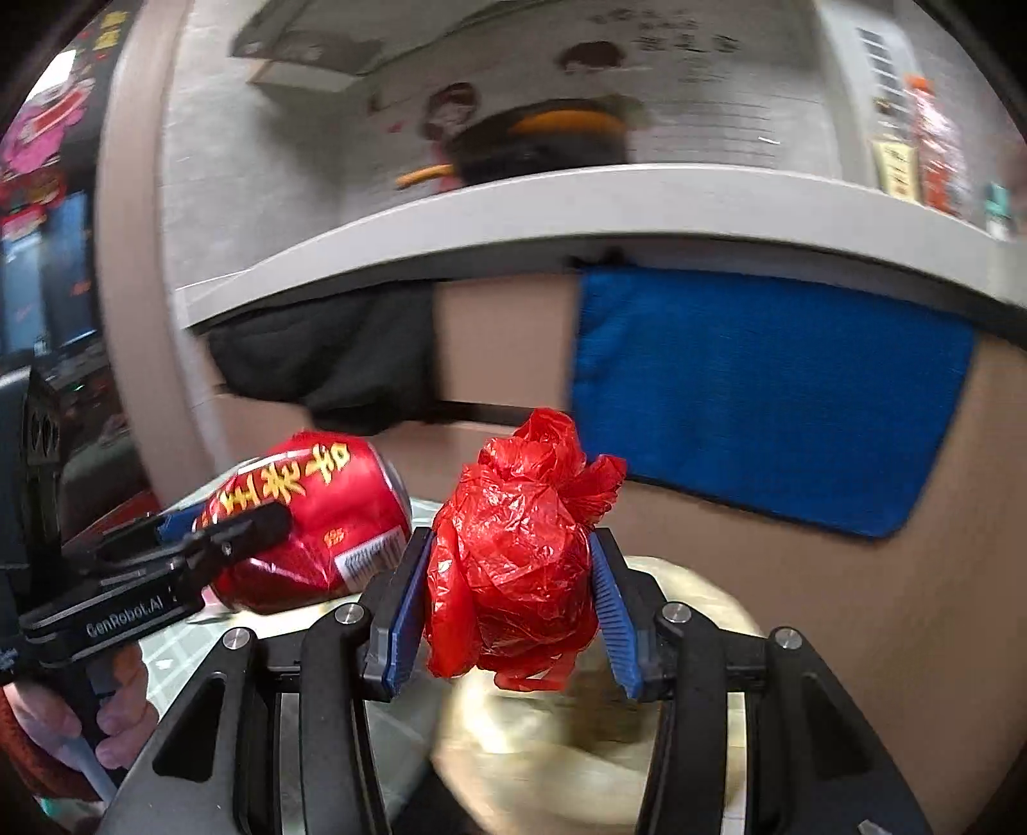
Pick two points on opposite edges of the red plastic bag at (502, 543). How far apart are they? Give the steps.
True size ≈ 4.2 cm
Opposite edges: (435, 531), (590, 560)
Size in pixels = sqrt((590 - 435)^2 + (560 - 531)^2) = 158 px
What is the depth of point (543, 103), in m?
0.381
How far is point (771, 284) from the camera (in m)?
0.234
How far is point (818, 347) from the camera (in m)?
0.230
